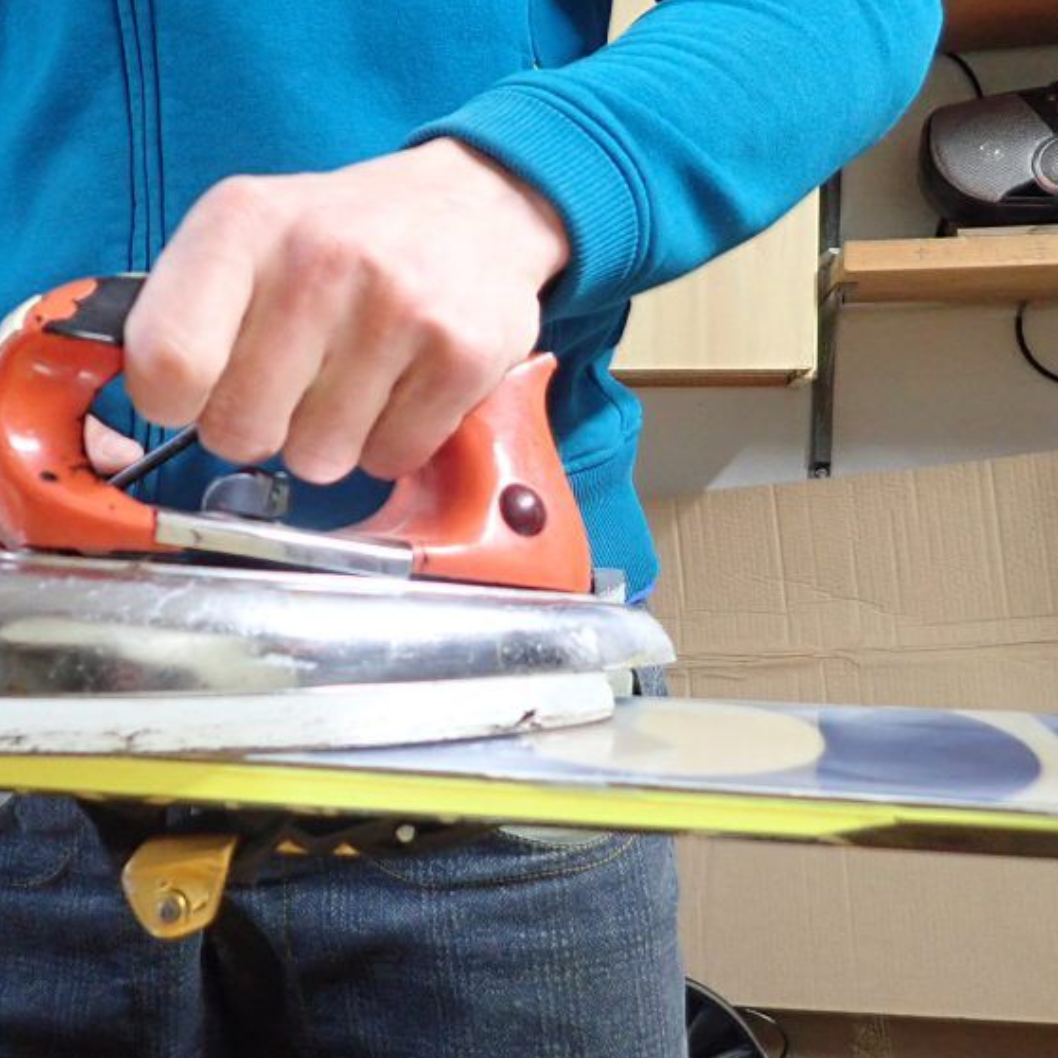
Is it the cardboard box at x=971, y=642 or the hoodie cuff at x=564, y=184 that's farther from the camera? I think the cardboard box.
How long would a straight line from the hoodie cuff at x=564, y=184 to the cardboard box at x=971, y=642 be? It comes to 108 cm.
